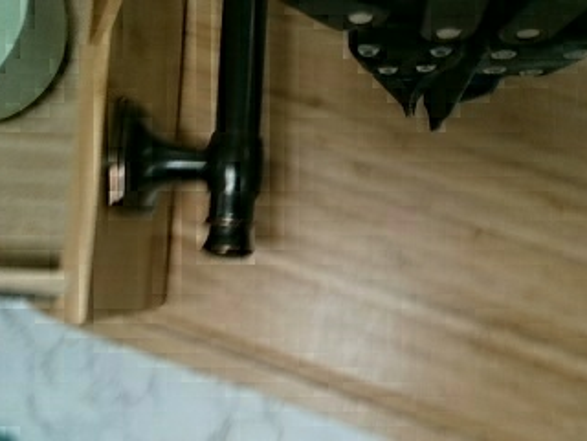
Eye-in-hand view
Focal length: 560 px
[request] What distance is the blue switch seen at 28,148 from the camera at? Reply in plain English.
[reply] No blue switch in view, so I can't say.
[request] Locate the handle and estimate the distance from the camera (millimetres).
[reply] 239,118, 265 mm
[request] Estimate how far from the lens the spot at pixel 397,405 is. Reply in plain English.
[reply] The distance from the camera to the spot at pixel 397,405 is 318 mm.
